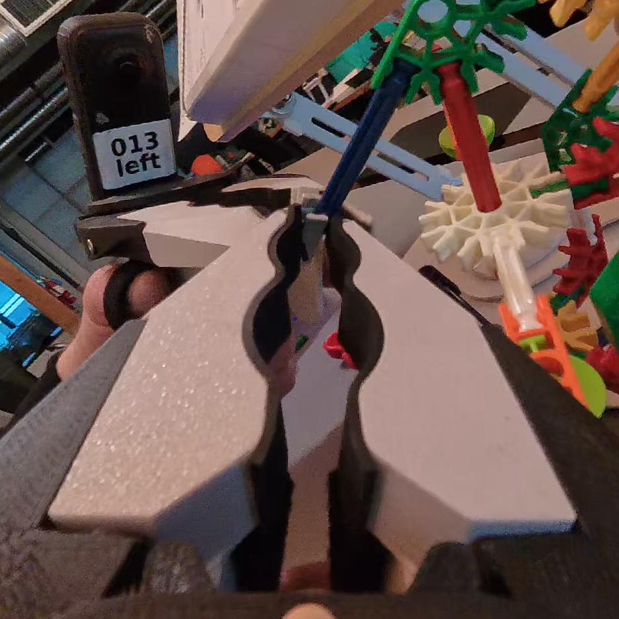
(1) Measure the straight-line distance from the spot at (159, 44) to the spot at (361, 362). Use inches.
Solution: 8.2 in.
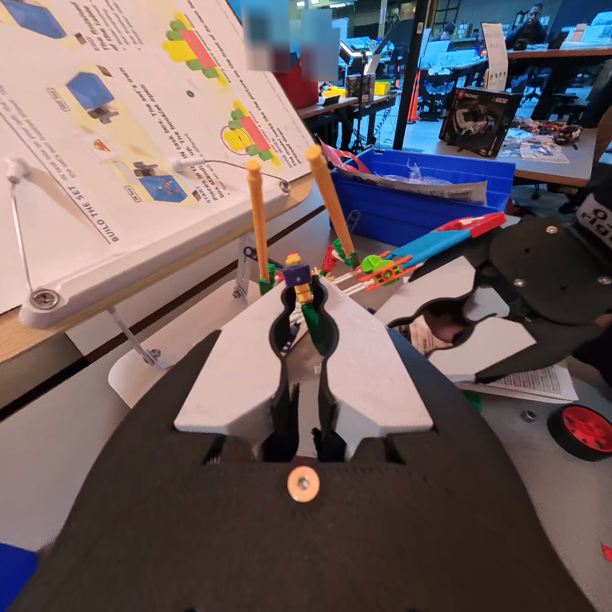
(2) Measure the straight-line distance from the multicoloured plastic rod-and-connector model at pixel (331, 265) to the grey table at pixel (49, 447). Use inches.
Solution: 12.8 in.
